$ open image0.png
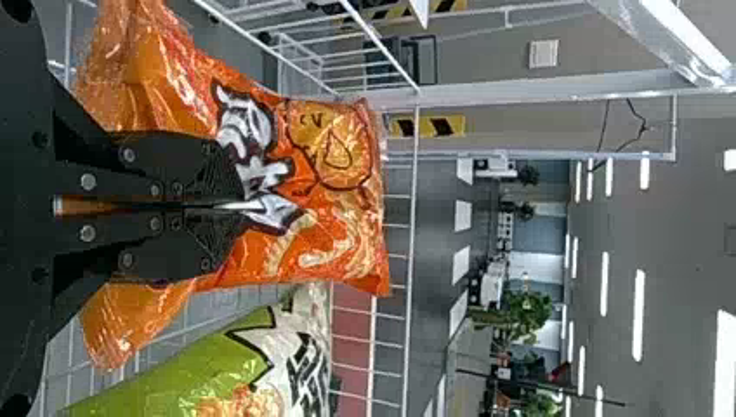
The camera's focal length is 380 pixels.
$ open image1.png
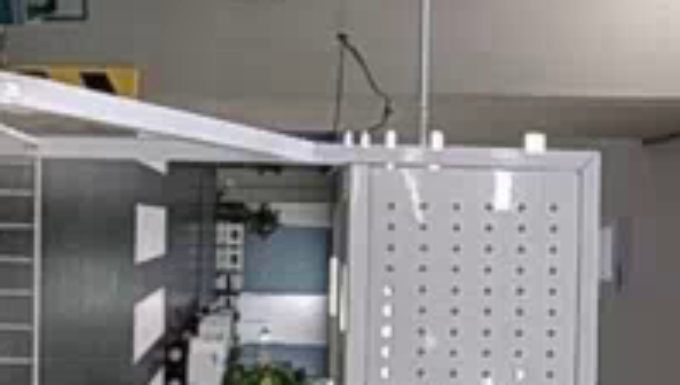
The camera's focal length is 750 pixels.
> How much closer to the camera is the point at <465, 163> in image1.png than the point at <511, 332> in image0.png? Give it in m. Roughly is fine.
6.5
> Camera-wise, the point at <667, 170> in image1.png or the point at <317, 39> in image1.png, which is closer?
point at <317, 39> in image1.png
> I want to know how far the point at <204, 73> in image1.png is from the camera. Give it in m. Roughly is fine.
2.2
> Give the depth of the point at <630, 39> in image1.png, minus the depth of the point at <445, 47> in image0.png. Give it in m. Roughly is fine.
0.3
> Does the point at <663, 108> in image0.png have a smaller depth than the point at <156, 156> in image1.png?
nope
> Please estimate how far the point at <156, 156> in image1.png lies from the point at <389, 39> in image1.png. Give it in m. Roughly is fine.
1.7
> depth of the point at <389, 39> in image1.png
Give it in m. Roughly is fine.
2.2
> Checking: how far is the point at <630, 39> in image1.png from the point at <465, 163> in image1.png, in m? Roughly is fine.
1.9
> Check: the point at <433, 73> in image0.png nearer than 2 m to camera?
yep
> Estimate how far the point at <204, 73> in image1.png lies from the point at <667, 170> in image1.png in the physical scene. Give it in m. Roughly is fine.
1.8
